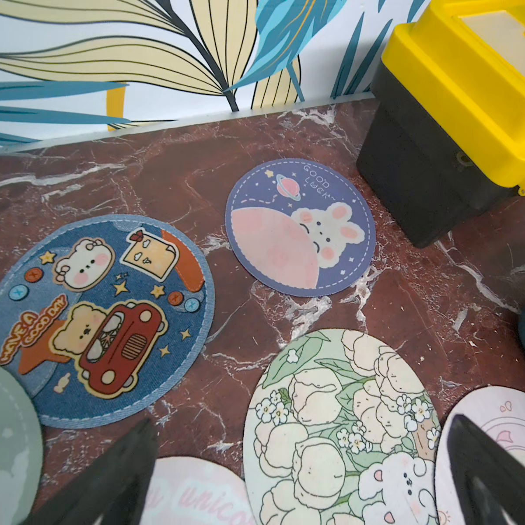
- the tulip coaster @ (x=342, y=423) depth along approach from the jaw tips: 10.8cm
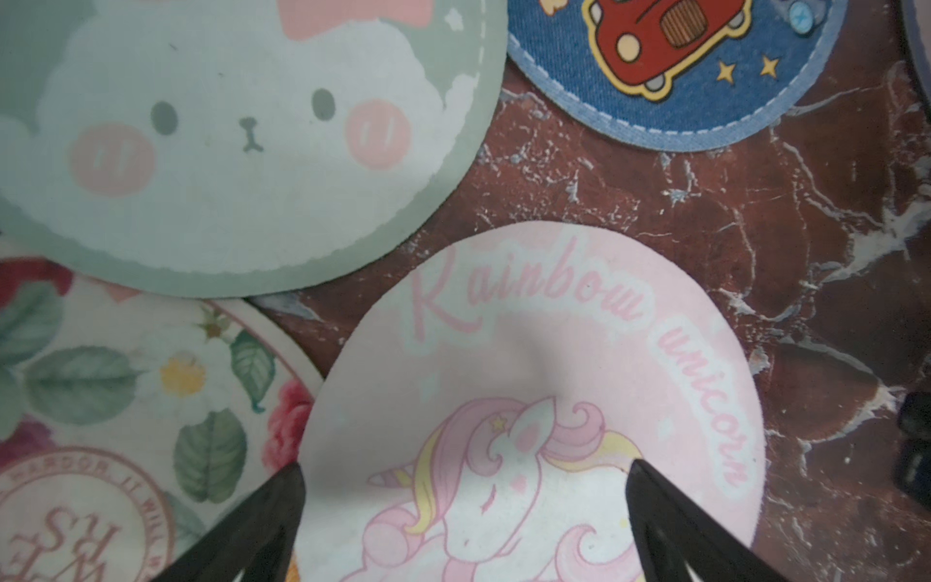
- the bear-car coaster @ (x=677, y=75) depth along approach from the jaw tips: 8.7cm
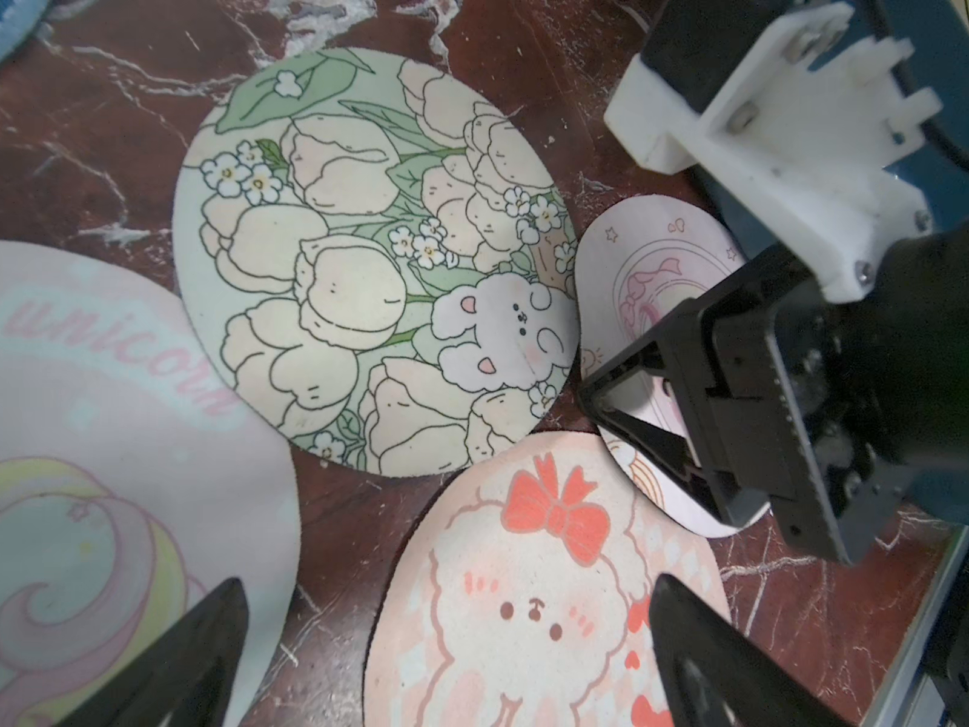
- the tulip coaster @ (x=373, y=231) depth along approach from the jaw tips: 11.7cm
